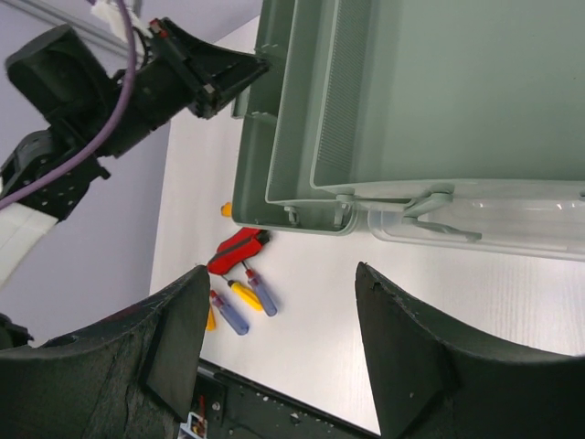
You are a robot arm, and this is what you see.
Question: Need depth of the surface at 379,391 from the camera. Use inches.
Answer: 4.3

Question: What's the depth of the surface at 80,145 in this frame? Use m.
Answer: 0.328

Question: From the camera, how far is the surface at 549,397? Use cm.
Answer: 4.5

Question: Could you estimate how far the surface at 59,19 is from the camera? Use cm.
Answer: 80.2

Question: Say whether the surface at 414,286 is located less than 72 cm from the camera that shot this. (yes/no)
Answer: Yes.

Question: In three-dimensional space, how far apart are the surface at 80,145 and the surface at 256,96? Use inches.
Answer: 10.8

